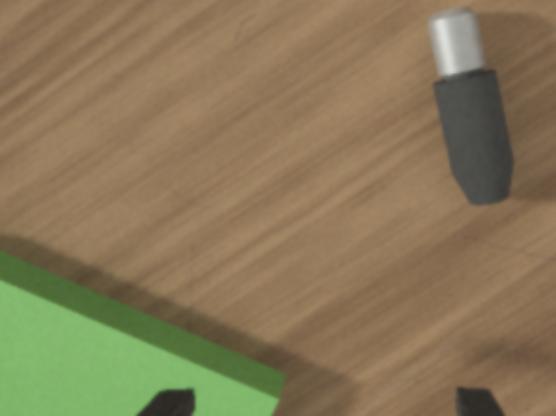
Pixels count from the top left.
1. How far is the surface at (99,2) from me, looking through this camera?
about 12.5 cm
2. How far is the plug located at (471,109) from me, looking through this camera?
about 10.5 cm
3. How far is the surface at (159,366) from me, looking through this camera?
about 13.5 cm
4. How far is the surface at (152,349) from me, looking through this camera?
about 13.4 cm
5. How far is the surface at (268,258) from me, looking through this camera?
about 13.5 cm
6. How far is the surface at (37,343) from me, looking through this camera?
about 13.7 cm
